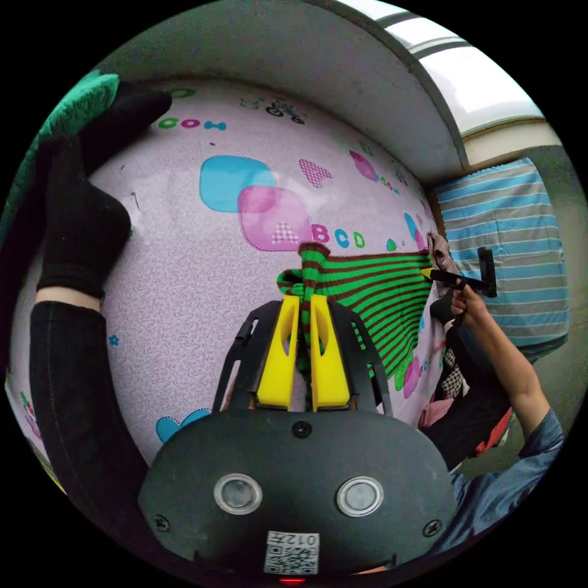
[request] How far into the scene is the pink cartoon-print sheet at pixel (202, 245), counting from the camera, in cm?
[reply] 17.7
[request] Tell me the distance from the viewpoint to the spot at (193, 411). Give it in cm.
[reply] 15.0
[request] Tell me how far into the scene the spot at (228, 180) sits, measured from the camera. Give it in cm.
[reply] 19.7
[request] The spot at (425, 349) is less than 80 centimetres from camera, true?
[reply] Yep.
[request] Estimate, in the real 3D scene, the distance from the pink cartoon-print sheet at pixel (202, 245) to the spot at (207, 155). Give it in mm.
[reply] 150
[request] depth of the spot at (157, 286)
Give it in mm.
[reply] 149
